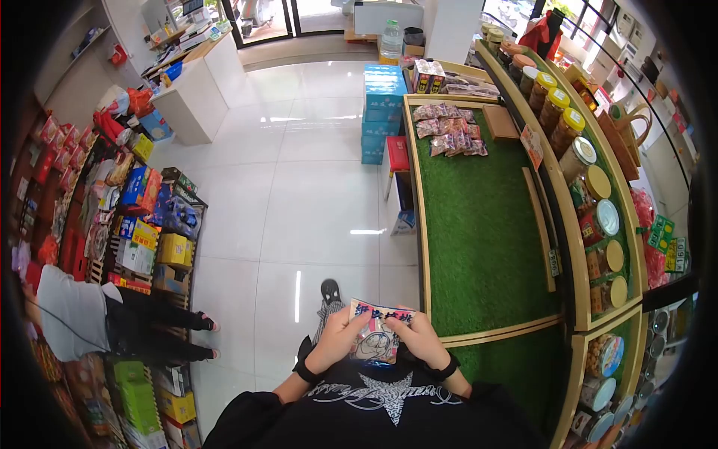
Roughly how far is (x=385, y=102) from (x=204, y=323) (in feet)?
5.92

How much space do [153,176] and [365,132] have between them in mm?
1392

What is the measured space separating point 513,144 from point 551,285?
736 millimetres

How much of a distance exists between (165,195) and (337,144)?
138.0 centimetres

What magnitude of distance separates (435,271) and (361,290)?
2.142ft

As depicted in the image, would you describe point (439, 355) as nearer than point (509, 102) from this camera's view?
Yes

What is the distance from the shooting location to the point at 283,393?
284 millimetres

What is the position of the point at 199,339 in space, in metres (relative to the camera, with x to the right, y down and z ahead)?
(-1.105, 0.840, 1.169)

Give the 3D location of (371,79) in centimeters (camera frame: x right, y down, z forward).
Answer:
(9.0, -83.3, 117.7)

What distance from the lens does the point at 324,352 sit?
30.4 centimetres

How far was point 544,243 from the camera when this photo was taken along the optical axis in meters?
0.74

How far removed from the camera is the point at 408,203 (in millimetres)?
1219

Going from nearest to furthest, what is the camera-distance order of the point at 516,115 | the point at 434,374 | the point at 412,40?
the point at 434,374 → the point at 516,115 → the point at 412,40

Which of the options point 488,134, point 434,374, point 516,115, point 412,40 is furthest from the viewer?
point 412,40

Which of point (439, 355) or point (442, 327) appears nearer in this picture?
point (439, 355)

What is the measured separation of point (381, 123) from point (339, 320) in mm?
1277

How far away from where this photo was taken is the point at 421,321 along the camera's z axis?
0.33 metres

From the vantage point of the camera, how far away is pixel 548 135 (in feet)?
1.51

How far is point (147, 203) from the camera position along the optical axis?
91.2 centimetres

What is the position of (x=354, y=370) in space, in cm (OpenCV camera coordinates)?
(-0.3, 24.5, 31.6)

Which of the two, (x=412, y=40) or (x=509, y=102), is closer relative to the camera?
(x=509, y=102)

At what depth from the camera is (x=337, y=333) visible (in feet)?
1.03

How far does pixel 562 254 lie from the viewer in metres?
0.67
